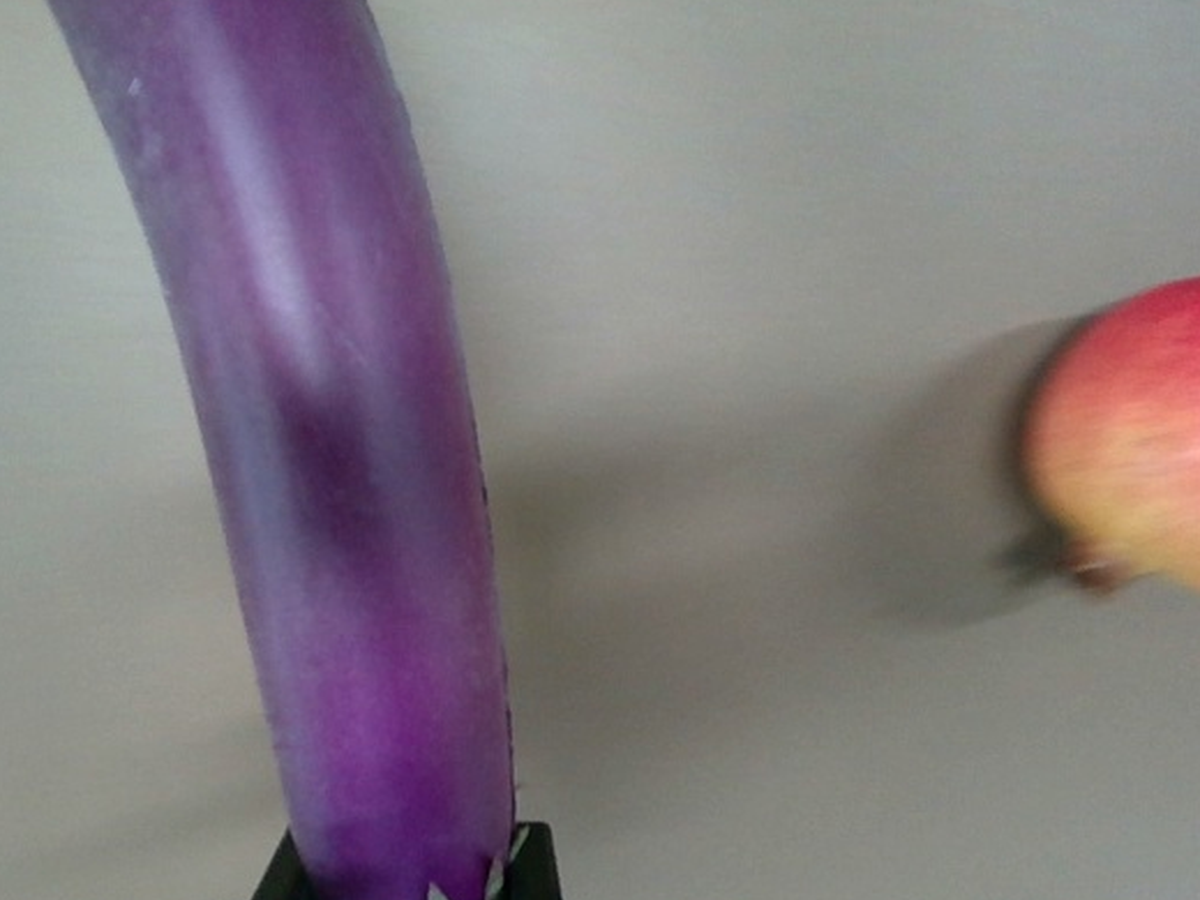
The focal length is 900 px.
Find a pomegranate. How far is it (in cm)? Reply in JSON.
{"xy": [1115, 421], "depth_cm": 20.1}
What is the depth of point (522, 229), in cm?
22.8
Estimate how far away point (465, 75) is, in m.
0.219
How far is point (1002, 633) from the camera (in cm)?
25.6
